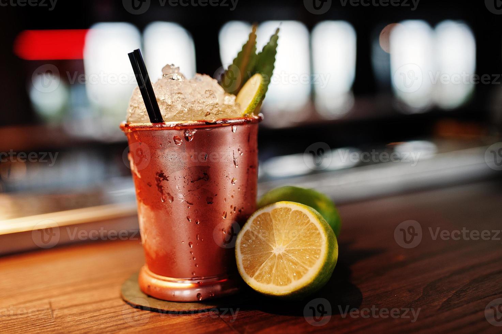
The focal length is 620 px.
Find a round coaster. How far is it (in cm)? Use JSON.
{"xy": [171, 306], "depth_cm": 35.1}
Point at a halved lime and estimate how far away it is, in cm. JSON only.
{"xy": [286, 251], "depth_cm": 34.7}
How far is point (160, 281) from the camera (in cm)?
36.3
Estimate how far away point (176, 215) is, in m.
0.352
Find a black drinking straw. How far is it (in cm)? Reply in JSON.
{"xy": [145, 86], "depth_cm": 34.6}
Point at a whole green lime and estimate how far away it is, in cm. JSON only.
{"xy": [305, 200], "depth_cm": 39.2}
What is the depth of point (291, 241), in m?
0.349
